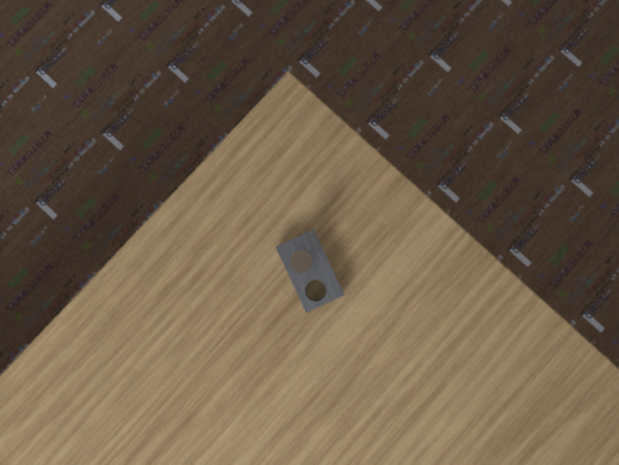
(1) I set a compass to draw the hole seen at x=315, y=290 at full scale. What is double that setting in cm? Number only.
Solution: 2
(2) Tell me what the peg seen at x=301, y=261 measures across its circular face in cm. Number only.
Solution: 2
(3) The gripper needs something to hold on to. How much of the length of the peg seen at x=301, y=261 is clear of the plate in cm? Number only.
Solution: 3
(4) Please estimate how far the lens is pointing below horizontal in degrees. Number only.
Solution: 87
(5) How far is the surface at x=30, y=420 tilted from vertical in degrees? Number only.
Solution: 90
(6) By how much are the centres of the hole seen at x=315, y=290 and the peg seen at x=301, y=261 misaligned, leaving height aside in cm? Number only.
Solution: 4
